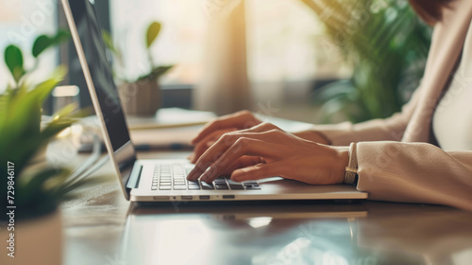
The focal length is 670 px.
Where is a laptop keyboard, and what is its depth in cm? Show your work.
Location: (182, 184)
Edge pixels: (153, 176), (260, 188)
Size in pixels = sqrt((260 - 153)^2 + (188 - 176)^2) = 108 px
Actual size ≈ 13.9 cm
Depth = focal length * actual size / size in pixels = 670 * 13.9 / 108 = 86.2 cm
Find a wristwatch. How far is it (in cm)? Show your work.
Location: (351, 167)
Edge pixels: (350, 184), (353, 143)
Size in pixels = sqrt((353 - 350)^2 + (184 - 143)^2) = 41 px
Actual size ≈ 5.1 cm
Depth = focal length * actual size / size in pixels = 670 * 5.1 / 41 = 83.3 cm
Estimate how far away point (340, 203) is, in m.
0.822
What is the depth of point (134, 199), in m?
0.800
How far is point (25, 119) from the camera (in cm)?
55.4
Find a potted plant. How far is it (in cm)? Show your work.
Location: (145, 83)
Edge pixels: (142, 115), (149, 25)
Size in pixels = sqrt((149 - 142)^2 + (115 - 25)^2) = 90 px
Actual size ≈ 21.4 cm
Depth = focal length * actual size / size in pixels = 670 * 21.4 / 90 = 159.3 cm
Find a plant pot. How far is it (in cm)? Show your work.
Location: (141, 97)
Edge pixels: (121, 99), (160, 96)
Size in pixels = sqrt((160 - 121)^2 + (99 - 96)^2) = 39 px
Actual size ≈ 9.4 cm
Depth = focal length * actual size / size in pixels = 670 * 9.4 / 39 = 161.5 cm
